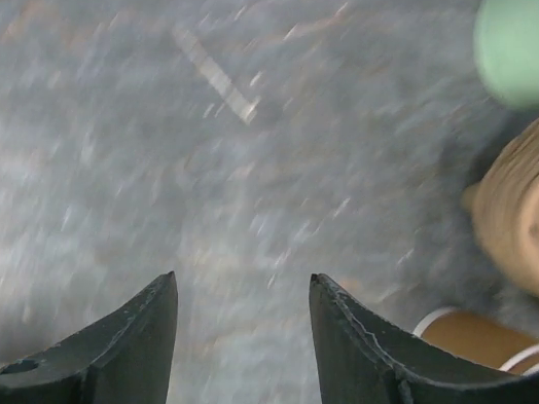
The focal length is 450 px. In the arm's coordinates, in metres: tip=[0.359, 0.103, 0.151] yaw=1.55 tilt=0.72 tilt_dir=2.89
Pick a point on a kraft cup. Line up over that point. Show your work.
Kraft cup: pixel (454, 329)
Spot straight below the gripper: (201, 218)
Offset right in the picture ≈ 0.170 m
Offset up in the picture ≈ -0.077 m
Picture right, in the arm's axes = (cos(yaw), sin(yaw)) = (cos(1.55), sin(1.55)) = (0.021, 1.000)
Picture up, in the arm's axes = (-sin(yaw), cos(yaw)) = (-1.000, 0.021)
Move = offset right × picture right + offset up × picture up = 0.170 × (0.021, 1.000) + (-0.077) × (-1.000, 0.021) = (0.081, 0.168) m
Goal = tip + move = (0.359, 0.103) + (0.081, 0.168) = (0.440, 0.271) m
Length of the move = √(0.081² + 0.168²) = 0.187 m
Lined up before the move (within 0.02 m)? 0.187 ≥ 0.02, so no
